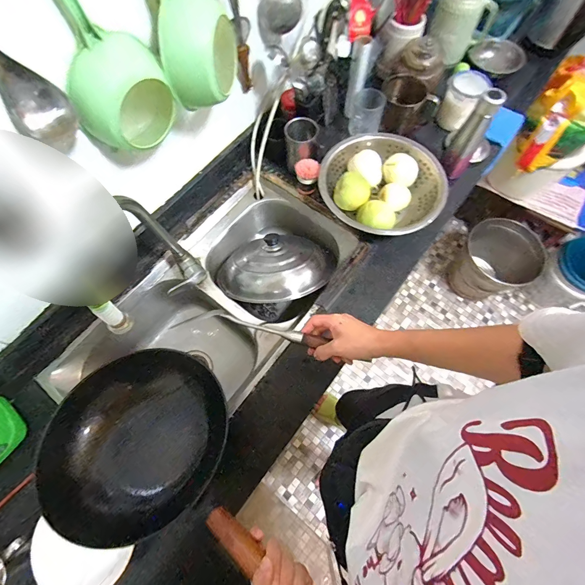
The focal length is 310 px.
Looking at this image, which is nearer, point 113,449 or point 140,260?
point 113,449

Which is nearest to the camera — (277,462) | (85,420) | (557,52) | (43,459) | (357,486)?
(357,486)

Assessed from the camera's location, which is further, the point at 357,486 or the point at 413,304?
the point at 413,304

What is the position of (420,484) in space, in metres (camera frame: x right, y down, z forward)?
(0.130, 0.195, 0.312)

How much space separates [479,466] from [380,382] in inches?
46.10

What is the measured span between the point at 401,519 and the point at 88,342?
28.03 inches

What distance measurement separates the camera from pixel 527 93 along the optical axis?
3.203 feet

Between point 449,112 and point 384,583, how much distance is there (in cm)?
101.5

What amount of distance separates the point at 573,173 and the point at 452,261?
0.555 meters

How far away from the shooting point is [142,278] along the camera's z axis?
0.752 m

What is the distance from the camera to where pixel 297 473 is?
125.6 cm

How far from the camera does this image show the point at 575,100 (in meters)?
0.913

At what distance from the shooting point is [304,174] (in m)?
0.766

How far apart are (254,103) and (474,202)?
1.161 metres

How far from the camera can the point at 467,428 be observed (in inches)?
10.87

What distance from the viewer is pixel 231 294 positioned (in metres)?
0.770

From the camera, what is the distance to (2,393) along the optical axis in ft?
2.094

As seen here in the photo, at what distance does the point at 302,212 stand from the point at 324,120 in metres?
0.278

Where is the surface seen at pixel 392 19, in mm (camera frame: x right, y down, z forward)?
(270, -736, 827)

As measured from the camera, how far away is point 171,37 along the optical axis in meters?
0.463

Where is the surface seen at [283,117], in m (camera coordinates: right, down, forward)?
(-0.023, -0.475, 0.835)

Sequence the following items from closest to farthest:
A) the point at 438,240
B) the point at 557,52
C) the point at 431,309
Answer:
the point at 557,52
the point at 431,309
the point at 438,240
